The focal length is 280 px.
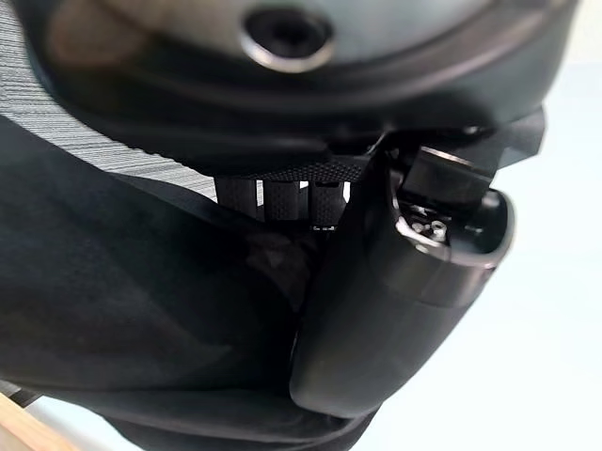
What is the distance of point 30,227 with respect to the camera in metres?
0.10

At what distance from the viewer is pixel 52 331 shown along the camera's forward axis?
99 millimetres

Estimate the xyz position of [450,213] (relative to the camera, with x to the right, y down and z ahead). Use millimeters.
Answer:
(32, -6, 68)

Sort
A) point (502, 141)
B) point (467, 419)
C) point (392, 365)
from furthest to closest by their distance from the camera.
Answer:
1. point (467, 419)
2. point (392, 365)
3. point (502, 141)

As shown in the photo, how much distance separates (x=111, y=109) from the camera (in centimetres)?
6.4

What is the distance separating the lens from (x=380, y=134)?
0.07 metres

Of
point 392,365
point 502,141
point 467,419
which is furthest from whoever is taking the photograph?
point 467,419

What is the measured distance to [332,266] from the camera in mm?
83

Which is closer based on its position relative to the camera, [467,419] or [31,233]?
[31,233]

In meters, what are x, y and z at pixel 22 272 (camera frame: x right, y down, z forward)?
(-0.094, 0.011, 0.090)

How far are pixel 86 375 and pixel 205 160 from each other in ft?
0.32

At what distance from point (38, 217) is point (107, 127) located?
0.06m

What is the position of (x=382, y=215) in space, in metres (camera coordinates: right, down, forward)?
(0.015, -0.005, 0.063)

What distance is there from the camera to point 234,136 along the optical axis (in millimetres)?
64

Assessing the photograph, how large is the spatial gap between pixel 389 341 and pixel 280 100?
0.215 ft

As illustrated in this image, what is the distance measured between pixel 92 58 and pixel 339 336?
91mm

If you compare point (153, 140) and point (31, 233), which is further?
point (31, 233)

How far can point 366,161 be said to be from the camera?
8.4cm

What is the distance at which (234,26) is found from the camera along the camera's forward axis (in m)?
0.06

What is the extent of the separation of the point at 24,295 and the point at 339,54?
117 millimetres

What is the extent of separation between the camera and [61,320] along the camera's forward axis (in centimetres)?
9.9

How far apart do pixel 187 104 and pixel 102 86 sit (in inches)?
0.77

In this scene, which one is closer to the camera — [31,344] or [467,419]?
[31,344]
